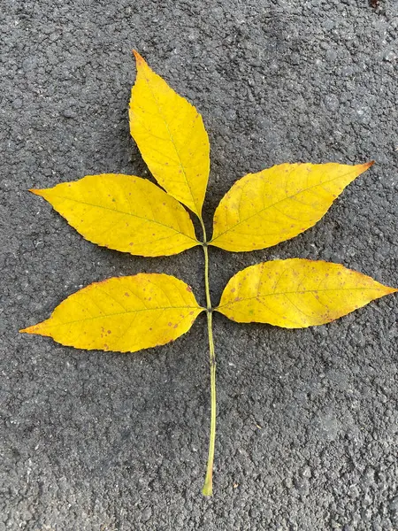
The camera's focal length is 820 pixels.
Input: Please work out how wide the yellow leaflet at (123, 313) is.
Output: To grasp the yellow leaflet at (123, 313), the gripper must open about 4.1 cm.
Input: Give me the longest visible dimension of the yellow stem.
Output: The real-world length of the yellow stem comes to approximately 15.4 cm.
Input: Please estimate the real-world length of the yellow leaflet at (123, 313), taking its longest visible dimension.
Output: The longest visible dimension of the yellow leaflet at (123, 313) is 9.9 cm.
